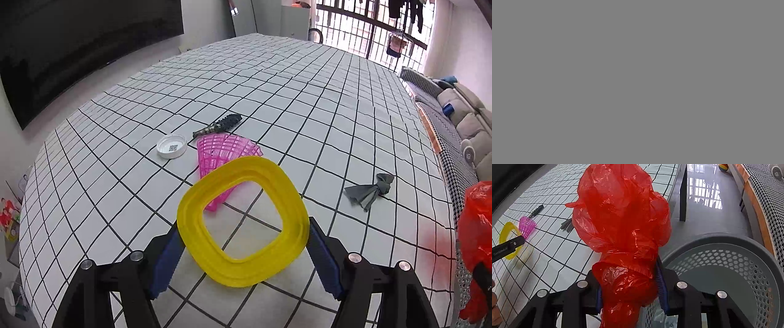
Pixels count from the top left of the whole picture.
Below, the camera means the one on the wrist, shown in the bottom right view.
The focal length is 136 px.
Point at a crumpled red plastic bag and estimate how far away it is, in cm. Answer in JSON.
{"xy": [620, 214], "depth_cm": 9.7}
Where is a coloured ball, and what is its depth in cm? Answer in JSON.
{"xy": [723, 166], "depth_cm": 154.0}
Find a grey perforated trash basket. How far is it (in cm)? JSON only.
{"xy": [741, 265], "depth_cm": 19.7}
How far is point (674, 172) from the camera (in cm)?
31.4
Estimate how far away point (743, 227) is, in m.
0.945
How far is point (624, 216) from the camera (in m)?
0.098
